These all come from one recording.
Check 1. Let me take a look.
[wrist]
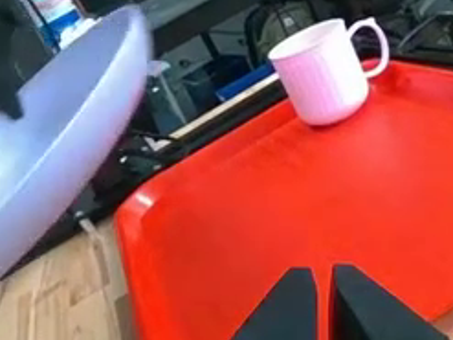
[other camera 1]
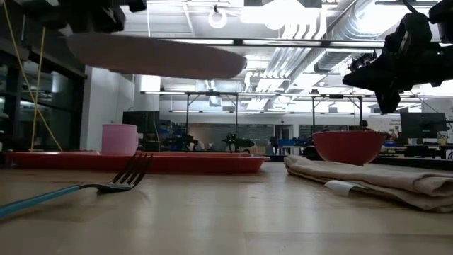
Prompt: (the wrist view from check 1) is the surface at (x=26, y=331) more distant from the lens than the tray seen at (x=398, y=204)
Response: yes

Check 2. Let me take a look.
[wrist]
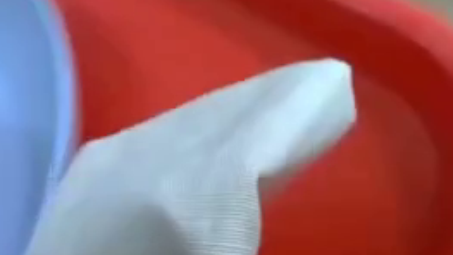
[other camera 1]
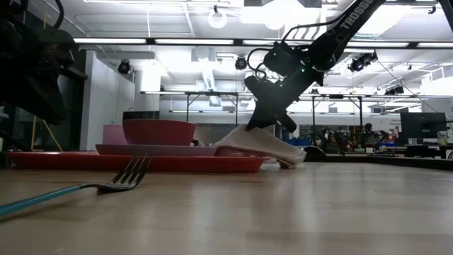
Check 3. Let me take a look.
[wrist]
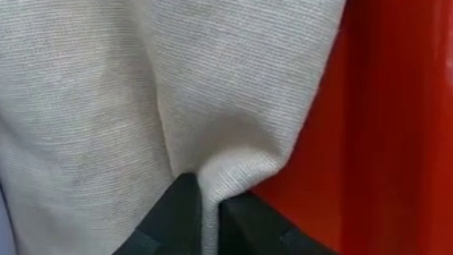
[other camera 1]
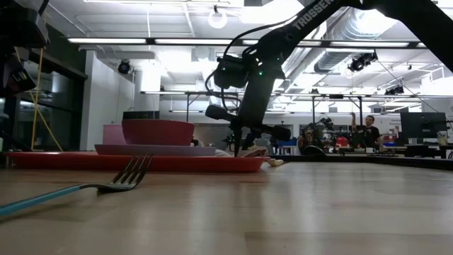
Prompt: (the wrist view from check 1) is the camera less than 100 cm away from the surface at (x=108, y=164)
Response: yes

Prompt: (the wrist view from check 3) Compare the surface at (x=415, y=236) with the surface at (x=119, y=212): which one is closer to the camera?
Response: the surface at (x=415, y=236)

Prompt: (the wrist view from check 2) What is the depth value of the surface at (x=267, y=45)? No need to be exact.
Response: approx. 23 cm

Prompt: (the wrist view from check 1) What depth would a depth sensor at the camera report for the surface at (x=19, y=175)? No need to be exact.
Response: approx. 47 cm

